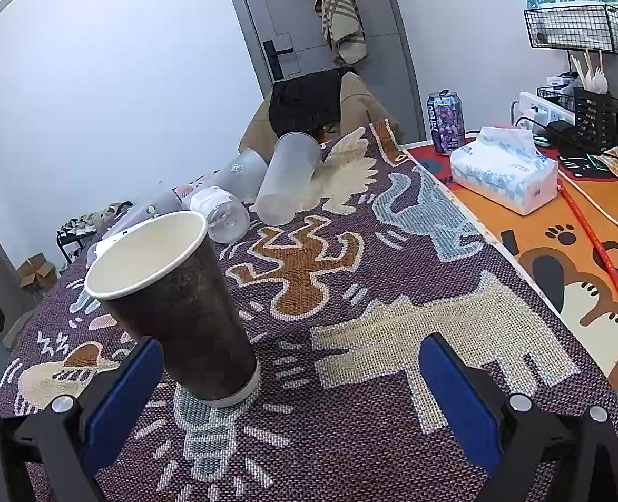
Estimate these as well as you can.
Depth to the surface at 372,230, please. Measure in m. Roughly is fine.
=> 0.39 m.
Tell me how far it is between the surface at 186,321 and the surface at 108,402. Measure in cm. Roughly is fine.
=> 10 cm.
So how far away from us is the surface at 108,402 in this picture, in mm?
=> 69 mm.
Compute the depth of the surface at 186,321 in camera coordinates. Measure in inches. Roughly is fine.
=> 7 in.
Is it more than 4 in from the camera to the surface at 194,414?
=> Yes.
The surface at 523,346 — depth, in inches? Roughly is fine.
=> 8 in.
